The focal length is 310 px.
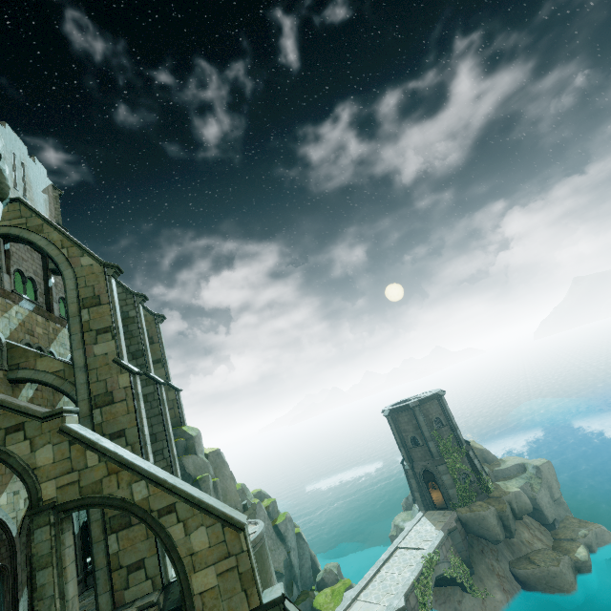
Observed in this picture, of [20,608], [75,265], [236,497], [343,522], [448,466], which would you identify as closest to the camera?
[20,608]

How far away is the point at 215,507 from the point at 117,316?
37.3 ft

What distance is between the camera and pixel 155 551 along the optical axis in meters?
13.1

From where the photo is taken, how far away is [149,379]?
1942 cm

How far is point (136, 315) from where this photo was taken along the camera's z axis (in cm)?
2077

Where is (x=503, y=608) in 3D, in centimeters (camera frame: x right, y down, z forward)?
(1451, 2220, 2238)

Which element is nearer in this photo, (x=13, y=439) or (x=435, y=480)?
(x=13, y=439)

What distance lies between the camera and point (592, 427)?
6356cm

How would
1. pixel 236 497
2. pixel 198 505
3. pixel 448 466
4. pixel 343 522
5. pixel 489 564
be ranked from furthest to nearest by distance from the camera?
pixel 343 522
pixel 448 466
pixel 489 564
pixel 236 497
pixel 198 505

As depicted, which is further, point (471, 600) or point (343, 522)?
point (343, 522)

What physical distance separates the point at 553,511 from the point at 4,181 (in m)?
45.8

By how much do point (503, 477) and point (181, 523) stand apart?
34.0 metres

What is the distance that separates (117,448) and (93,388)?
553 centimetres

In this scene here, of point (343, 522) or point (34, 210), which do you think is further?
point (343, 522)

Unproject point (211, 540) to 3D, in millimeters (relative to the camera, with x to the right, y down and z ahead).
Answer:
(-3097, 7751, 10062)

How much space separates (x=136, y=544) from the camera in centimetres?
1309

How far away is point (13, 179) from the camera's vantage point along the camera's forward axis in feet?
73.2

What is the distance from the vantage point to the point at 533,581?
2280 centimetres

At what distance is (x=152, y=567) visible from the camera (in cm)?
1288

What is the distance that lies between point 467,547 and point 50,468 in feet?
102

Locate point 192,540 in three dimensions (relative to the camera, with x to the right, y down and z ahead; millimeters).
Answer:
(-3703, 7703, 10000)

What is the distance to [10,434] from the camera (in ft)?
34.1

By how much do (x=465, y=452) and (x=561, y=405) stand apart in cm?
6643
